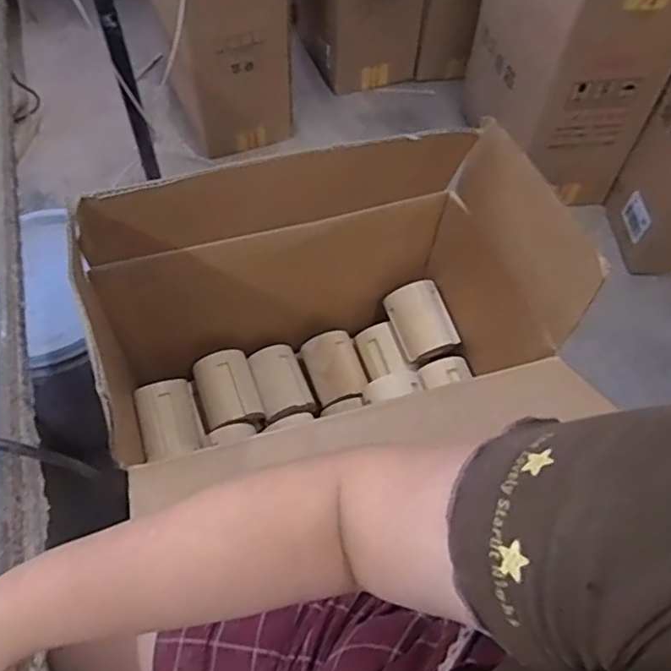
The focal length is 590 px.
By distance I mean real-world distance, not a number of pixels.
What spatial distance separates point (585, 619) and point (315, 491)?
0.475 ft

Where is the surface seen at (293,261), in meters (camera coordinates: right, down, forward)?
(-0.057, -0.098, 0.765)

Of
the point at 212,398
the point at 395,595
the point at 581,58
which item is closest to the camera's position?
the point at 395,595

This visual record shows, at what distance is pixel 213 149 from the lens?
5.092ft

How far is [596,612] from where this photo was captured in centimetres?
18.2

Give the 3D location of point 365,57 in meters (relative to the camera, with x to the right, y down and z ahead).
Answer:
(0.082, -0.804, 1.676)

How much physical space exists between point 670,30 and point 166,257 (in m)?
1.085

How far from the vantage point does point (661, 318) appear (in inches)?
51.33

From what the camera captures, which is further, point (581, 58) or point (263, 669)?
point (581, 58)

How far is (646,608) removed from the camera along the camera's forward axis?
17.1cm

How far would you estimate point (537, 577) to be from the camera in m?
0.203

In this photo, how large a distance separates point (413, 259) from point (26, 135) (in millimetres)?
1373

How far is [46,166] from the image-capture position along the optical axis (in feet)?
4.874

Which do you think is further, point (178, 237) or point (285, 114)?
point (285, 114)

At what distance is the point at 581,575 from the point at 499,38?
1.368 metres

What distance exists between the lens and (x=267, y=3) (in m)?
1.332

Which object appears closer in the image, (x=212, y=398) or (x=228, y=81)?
(x=212, y=398)

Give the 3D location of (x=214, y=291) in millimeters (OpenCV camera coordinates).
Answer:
(-162, -58, 761)

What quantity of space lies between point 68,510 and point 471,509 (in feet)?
2.111

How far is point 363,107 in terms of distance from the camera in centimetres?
169.1

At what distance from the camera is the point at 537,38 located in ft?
3.943

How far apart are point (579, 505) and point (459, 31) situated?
1750mm

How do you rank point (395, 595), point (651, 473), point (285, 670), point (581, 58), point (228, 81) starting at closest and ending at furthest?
point (651, 473), point (395, 595), point (285, 670), point (581, 58), point (228, 81)
